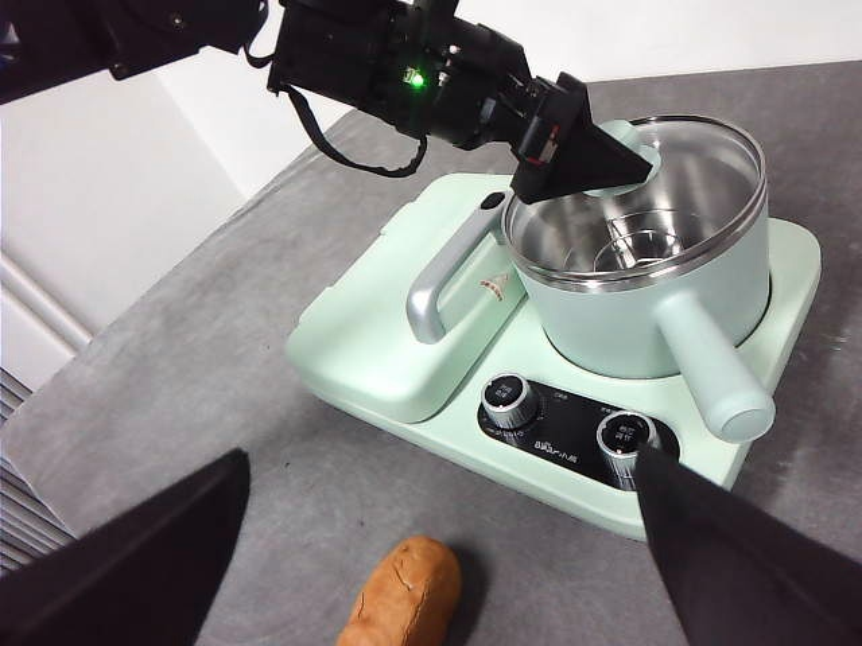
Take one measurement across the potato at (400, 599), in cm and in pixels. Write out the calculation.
True span: about 5.6 cm
Opposite edges: (367, 583), (449, 624)
Span in the image = sqrt((449 - 367)^2 + (624 - 583)^2) = 92 px
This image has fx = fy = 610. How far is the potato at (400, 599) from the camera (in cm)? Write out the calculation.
Distance = focal length * true span / span in the image = 610 * 5.6 / 92 = 37.1 cm
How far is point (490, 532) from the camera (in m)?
0.415
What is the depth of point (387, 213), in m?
0.779
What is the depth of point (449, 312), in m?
0.438
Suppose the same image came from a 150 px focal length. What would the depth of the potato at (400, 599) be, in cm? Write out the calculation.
Distance = focal length * true span / span in the image = 150 * 5.6 / 92 = 9.1 cm
